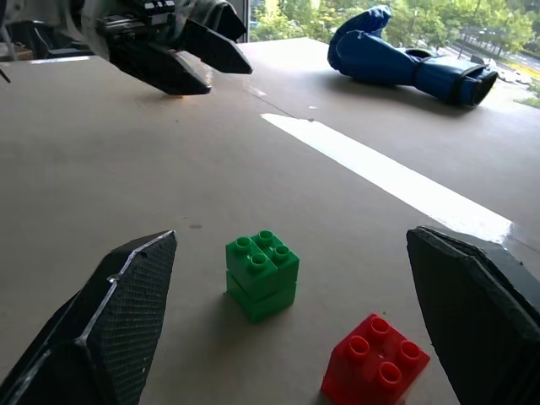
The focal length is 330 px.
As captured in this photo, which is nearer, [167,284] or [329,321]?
[167,284]

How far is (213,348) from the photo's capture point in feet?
0.59

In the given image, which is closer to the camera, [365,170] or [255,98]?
[365,170]

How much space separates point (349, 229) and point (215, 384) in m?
0.15

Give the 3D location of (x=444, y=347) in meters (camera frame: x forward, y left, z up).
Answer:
(0.079, -0.042, -0.034)

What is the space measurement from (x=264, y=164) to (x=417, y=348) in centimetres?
23.6

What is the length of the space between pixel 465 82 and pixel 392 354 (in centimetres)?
49.2

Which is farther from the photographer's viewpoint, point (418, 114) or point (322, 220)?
point (418, 114)

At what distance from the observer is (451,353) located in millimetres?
76

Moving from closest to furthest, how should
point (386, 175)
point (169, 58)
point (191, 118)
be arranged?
point (169, 58) < point (386, 175) < point (191, 118)

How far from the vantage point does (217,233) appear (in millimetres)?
255

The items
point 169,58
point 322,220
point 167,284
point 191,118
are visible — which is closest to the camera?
point 167,284

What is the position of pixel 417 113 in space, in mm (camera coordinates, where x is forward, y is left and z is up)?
(493, -225, 134)

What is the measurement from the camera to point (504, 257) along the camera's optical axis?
71 mm

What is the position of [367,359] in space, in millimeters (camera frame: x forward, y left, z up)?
(144, -44, -67)

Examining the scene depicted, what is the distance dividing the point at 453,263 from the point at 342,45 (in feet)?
1.96

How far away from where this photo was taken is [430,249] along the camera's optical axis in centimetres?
8.5

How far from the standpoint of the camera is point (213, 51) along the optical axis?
1.105ft

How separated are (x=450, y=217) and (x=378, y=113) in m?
0.24

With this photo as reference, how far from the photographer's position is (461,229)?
275 millimetres

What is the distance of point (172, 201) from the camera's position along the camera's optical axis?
0.936 feet

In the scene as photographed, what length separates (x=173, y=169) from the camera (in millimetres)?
327

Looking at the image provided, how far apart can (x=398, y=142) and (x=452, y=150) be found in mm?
62
